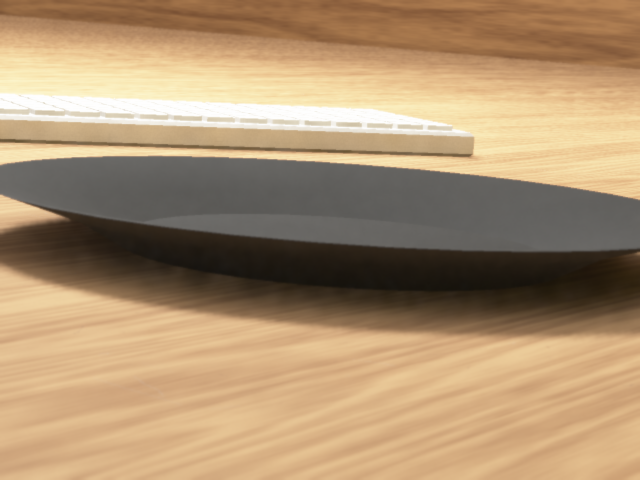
1. Estimate the distance from the camera to the keyboard at (223, 127).
~39.7 inches.
2. The plate at (332, 217) is how far from the camera?
~27.7 inches.
3. How much further away from here is point (345, 82) than point (222, 237)?
~53.2 inches.
